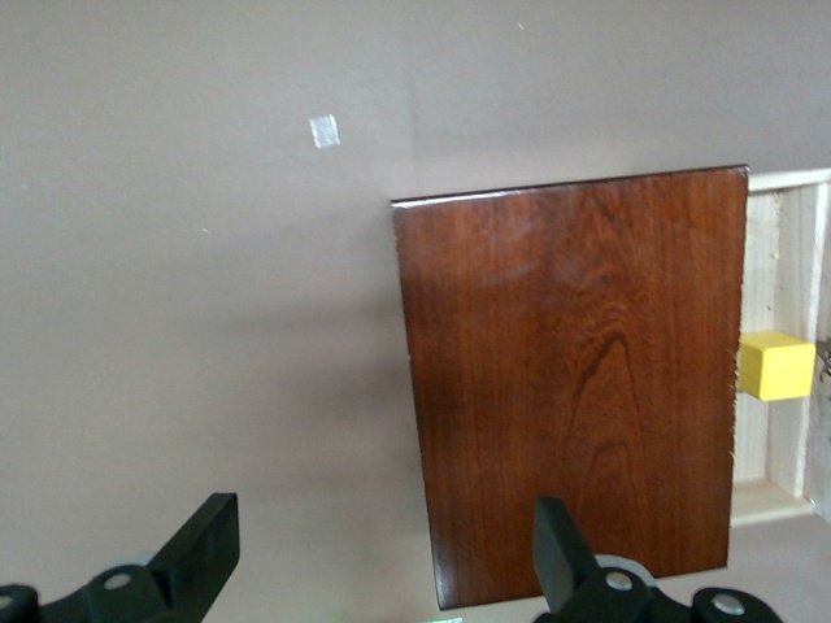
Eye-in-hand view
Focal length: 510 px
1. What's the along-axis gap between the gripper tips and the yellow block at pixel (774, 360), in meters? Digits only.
0.285
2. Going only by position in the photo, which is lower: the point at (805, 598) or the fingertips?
the point at (805, 598)
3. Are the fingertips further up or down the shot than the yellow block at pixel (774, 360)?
down
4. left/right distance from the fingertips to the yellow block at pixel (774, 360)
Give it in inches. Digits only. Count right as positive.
12.9
